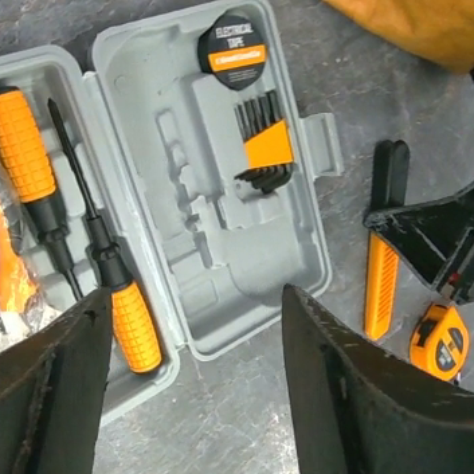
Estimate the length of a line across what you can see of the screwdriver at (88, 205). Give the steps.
Physical size ≈ 15.9 cm
Edges: (50, 99), (149, 370)
Size in pixels = √((149 - 50)² + (370 - 99)²) = 289 px
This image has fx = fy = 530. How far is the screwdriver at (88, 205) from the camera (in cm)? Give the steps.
Depth = focal length × physical size / size in pixels = 530 × 15.9 / 289 = 29.2 cm
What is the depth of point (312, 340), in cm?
10.9
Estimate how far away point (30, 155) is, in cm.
25.6
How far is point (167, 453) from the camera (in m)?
0.349
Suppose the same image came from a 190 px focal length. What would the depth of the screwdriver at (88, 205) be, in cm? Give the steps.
Depth = focal length × physical size / size in pixels = 190 × 15.9 / 289 = 10.5 cm
